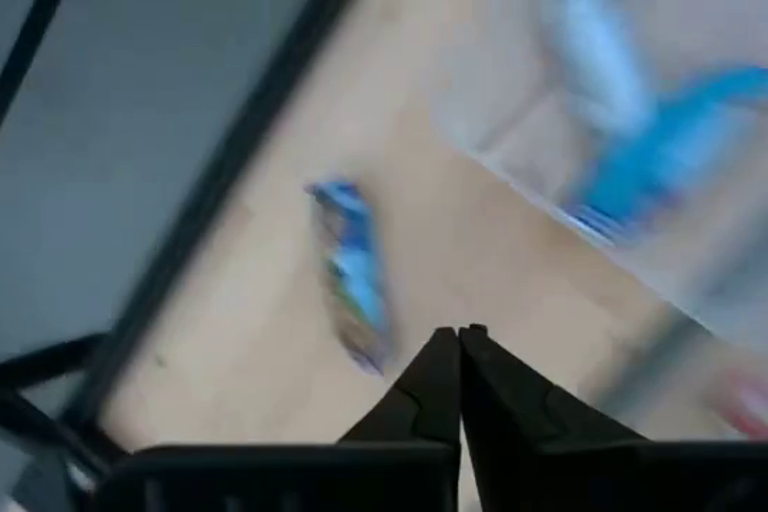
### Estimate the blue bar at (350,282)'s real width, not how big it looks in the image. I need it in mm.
39

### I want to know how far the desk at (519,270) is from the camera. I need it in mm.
291

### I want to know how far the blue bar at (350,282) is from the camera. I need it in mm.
311

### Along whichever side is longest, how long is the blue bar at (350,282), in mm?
133

